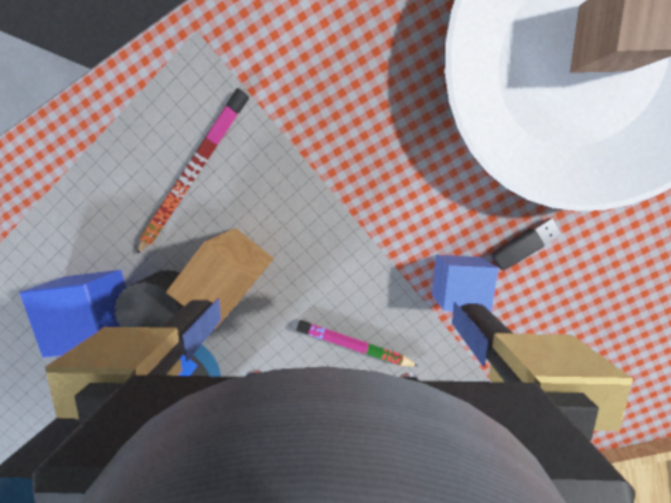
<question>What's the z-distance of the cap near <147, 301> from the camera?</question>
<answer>The cap near <147, 301> sits about 20.2 centimetres away.</answer>
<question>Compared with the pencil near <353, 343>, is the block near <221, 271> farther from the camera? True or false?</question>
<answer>False</answer>
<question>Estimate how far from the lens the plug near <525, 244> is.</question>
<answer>I'd say 20.9 centimetres.</answer>
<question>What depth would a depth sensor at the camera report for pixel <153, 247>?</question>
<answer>22.5 centimetres.</answer>
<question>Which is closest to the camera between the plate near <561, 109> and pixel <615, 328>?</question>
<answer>The plate near <561, 109>, by the look of it.</answer>
